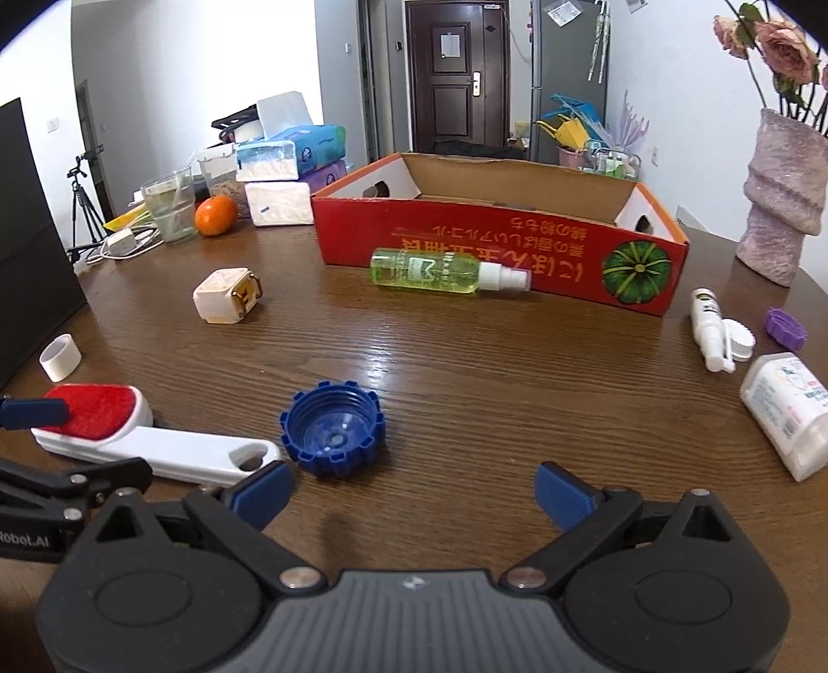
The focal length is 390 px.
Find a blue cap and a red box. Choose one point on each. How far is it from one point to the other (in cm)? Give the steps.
Blue cap: pixel (333, 428), depth ~ 19.6 cm
Red box: pixel (497, 249), depth ~ 29.4 cm
Gap across the image ~ 16.9 cm
Depth gap = 29.4 - 19.6 = 9.8 cm
Total distance = sqrt(gap across the image**2 + depth gap**2) = sqrt(16.9**2 + 9.8**2) = 19.5 cm
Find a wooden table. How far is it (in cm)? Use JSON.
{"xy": [466, 363], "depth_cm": 24.6}
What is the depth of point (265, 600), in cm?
5.0
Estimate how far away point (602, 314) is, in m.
0.284
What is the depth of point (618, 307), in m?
0.291
